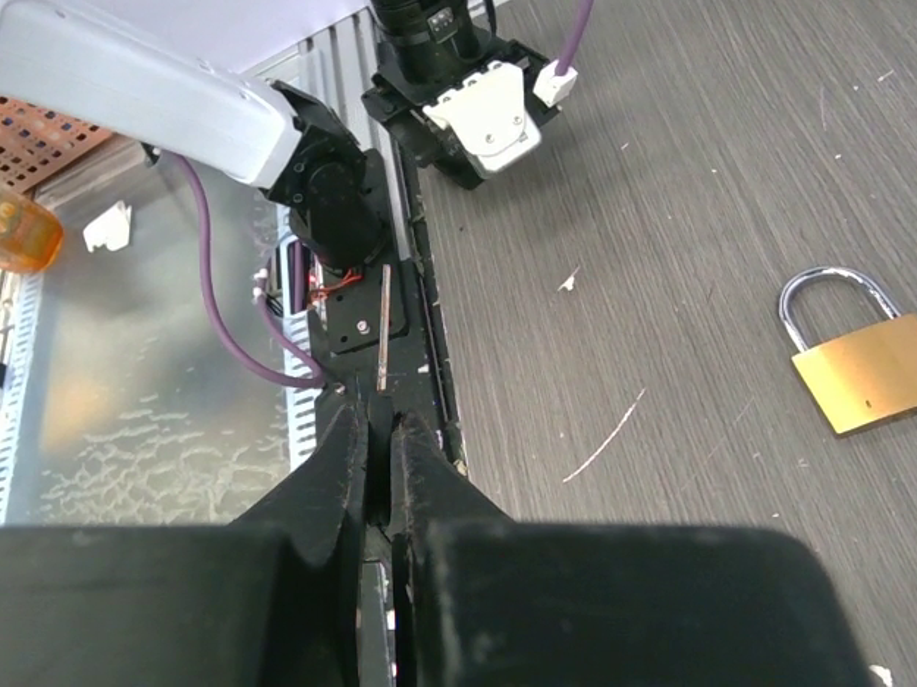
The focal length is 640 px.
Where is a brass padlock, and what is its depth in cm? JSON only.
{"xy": [881, 372], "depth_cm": 34.2}
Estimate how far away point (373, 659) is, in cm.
41.0
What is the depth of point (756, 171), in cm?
43.3
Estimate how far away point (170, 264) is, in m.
0.667
